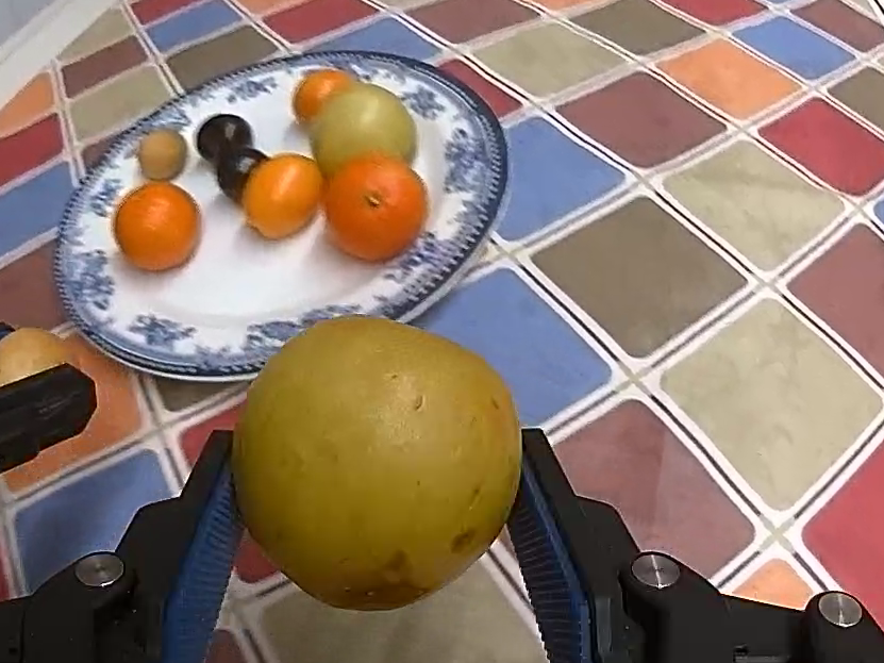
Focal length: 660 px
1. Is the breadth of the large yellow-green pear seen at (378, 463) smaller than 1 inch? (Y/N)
N.
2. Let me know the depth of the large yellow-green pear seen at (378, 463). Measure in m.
Approximately 0.092 meters.
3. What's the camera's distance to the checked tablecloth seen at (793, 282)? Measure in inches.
8.9 inches or so.
